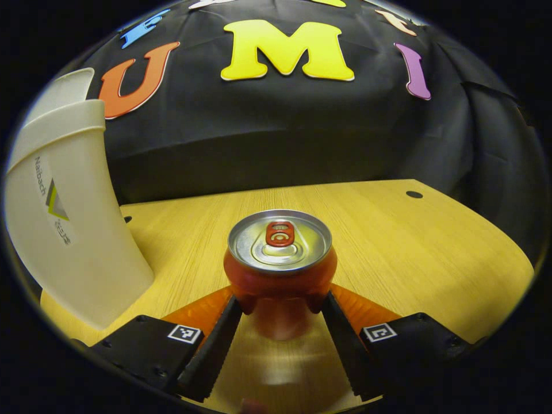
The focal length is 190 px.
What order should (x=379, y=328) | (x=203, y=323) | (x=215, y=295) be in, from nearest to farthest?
(x=379, y=328)
(x=203, y=323)
(x=215, y=295)

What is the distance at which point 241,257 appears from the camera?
3.58 inches

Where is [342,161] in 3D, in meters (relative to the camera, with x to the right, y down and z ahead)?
(0.184, -0.145, 0.470)

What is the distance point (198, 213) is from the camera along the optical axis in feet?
1.339

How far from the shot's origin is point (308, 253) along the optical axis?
0.092 metres

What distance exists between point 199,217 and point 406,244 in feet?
1.367

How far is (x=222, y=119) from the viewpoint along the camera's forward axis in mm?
391

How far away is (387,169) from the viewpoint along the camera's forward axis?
0.494 m

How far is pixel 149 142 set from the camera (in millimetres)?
382

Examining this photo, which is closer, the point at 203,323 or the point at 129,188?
the point at 203,323

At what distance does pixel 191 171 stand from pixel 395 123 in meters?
0.602

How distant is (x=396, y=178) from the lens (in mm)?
513

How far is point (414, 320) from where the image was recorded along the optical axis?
5.7 centimetres

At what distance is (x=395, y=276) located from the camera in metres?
0.194

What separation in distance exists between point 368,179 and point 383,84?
345 millimetres

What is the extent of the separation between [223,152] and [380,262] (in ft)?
1.413

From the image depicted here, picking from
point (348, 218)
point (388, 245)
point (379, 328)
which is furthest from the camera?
point (348, 218)

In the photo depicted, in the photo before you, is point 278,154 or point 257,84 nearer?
point 257,84

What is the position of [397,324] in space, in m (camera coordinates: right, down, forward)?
(0.060, 0.068, 0.059)

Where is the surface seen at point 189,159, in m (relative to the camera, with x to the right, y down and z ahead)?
(-0.227, -0.141, 0.428)

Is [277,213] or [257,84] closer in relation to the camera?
[277,213]

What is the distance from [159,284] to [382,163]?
0.633 metres

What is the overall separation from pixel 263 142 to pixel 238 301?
1.360 feet
